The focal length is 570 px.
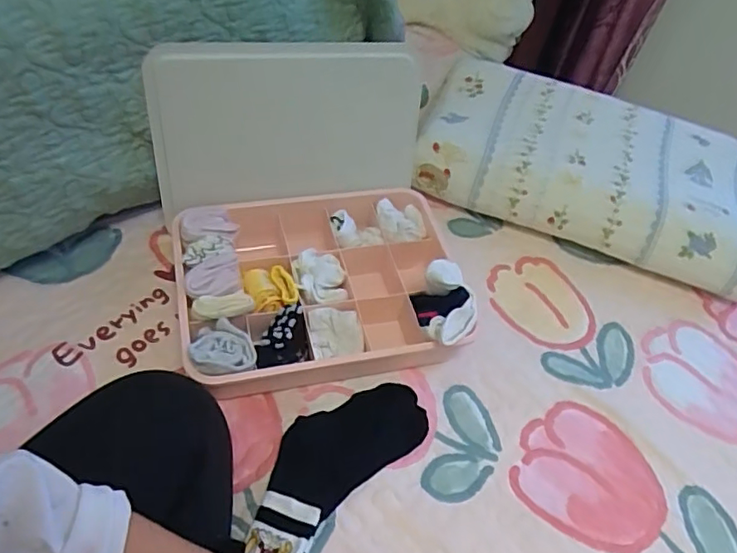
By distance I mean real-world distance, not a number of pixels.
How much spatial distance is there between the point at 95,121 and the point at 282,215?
0.744 feet

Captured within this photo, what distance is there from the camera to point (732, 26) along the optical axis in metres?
1.669

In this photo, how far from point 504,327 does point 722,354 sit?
0.265m

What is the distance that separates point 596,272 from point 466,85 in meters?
0.337

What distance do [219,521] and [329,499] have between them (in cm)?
12.0

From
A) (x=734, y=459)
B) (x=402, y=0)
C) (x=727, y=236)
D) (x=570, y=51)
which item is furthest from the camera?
(x=570, y=51)

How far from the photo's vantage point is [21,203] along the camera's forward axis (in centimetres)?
54.2

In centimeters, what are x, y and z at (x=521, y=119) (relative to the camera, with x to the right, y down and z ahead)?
(22.0, -22.6, 82.3)

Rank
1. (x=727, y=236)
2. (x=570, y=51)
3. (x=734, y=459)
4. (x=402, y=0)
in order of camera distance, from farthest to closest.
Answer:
1. (x=570, y=51)
2. (x=402, y=0)
3. (x=727, y=236)
4. (x=734, y=459)

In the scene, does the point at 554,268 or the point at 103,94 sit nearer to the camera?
the point at 103,94

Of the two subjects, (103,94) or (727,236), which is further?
(727,236)

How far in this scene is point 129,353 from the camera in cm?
58.9

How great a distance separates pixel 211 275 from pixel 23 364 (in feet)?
0.664

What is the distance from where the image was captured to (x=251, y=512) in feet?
1.677

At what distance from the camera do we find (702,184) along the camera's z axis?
76.8 cm

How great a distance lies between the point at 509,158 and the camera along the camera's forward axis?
76.2 centimetres

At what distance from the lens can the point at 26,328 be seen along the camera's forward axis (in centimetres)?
59.0

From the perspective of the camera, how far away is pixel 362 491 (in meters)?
0.529

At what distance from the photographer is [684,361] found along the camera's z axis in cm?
68.0

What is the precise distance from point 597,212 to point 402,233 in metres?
0.257

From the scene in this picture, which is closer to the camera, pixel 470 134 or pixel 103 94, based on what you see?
pixel 103 94

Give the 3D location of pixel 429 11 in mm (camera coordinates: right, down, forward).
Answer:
(119, -520, 1121)

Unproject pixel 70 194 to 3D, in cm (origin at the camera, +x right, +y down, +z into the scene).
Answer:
(-30.3, -8.3, 57.1)
